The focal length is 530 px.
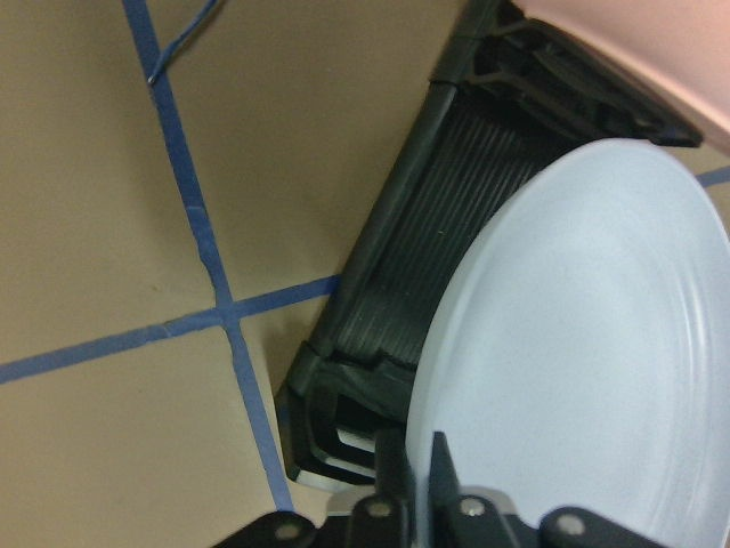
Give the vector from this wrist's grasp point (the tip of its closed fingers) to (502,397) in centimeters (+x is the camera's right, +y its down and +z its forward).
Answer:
(3.5, -1.4, 2.8)

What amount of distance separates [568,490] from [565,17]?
0.674 feet

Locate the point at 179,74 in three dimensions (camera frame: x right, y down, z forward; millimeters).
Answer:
(-94, -100, 264)

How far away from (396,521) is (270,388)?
0.22 meters

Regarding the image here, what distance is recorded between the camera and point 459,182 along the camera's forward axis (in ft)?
0.98

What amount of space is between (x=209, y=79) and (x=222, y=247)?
0.09 meters

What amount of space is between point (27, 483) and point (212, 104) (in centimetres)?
23.2

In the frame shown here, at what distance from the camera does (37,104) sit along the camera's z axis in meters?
0.25

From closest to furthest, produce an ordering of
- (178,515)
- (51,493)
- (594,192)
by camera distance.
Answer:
(594,192), (51,493), (178,515)

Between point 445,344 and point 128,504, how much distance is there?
0.26 meters

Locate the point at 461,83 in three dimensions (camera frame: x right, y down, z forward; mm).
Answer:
(50, -103, 284)

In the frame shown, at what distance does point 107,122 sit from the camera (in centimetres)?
26.1

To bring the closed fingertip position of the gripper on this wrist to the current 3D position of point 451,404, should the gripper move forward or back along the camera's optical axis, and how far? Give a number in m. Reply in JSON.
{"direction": "forward", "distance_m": 0.021}

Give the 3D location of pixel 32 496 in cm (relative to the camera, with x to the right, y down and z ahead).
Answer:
(-18.8, 12.3, 29.5)

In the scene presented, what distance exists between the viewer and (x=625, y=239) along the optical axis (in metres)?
0.20

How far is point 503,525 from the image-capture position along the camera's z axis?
4.28 inches

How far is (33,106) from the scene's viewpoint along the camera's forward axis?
0.25 metres

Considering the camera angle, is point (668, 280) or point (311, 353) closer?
point (668, 280)

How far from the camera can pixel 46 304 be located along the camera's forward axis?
0.27 meters

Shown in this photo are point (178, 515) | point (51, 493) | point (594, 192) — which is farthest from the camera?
point (178, 515)

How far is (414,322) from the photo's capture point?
1.026 ft

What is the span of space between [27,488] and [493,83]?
0.34 metres

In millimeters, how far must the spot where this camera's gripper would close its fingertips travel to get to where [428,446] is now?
20

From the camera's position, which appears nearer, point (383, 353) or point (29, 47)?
point (29, 47)

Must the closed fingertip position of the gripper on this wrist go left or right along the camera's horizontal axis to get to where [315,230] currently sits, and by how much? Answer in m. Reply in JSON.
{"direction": "left", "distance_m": 0.042}

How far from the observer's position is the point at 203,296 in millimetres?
292
